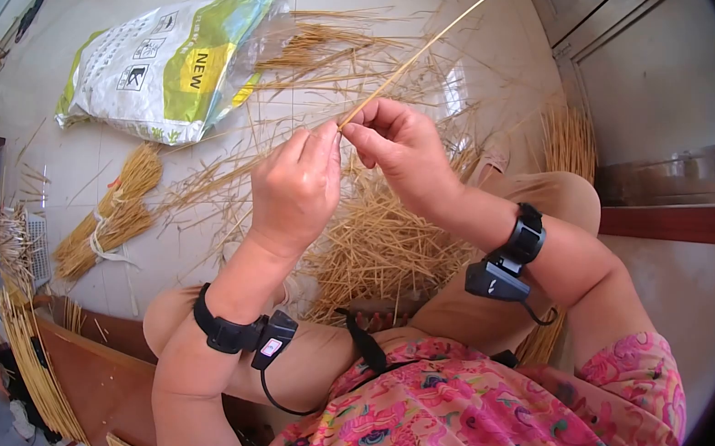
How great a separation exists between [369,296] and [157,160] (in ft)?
2.281

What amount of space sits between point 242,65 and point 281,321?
673 mm

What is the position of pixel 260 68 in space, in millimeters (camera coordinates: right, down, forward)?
(-266, -434, 673)

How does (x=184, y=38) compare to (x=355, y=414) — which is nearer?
(x=355, y=414)

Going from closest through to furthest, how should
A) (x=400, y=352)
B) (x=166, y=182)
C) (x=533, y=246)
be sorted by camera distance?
(x=533, y=246) < (x=400, y=352) < (x=166, y=182)

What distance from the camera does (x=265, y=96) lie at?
69.0 cm

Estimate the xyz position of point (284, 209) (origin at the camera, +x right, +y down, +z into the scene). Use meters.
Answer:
(-0.057, -0.010, 0.215)

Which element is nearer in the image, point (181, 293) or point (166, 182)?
point (181, 293)

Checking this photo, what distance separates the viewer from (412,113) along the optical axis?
231mm

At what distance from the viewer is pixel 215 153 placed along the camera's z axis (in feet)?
2.295

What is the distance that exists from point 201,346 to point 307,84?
68.6 cm

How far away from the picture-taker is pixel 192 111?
614 mm

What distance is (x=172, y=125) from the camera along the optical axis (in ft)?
1.990

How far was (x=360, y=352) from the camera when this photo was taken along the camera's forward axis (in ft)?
1.391

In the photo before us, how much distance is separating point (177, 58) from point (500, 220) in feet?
2.802

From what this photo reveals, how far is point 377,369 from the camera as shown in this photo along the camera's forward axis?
0.369m

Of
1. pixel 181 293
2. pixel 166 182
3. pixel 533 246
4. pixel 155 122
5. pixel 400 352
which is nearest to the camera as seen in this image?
pixel 533 246

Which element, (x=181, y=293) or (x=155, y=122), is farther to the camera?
(x=155, y=122)

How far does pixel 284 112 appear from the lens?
2.281 feet

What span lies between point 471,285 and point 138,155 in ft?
2.880

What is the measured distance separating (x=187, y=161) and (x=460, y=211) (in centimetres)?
76.5

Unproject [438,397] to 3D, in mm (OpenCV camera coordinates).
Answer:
(86, 180, 240)

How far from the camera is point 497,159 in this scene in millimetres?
632
